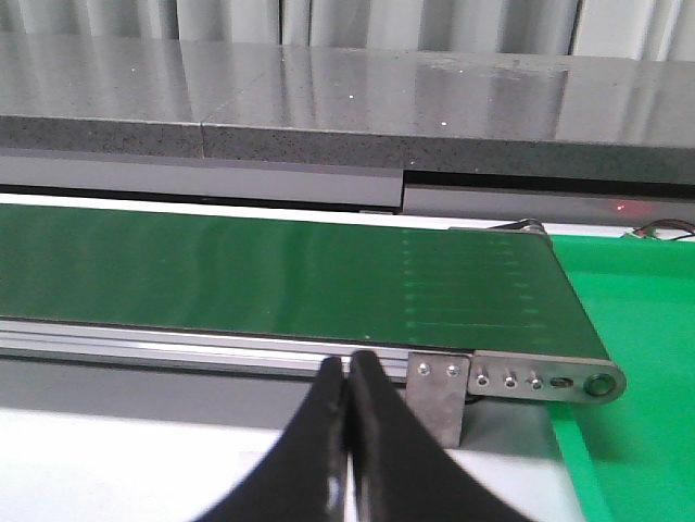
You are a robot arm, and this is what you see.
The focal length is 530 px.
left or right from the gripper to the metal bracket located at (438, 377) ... right
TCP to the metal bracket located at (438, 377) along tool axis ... 150 millimetres
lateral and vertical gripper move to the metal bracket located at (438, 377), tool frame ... right 49 millimetres / down 97 millimetres
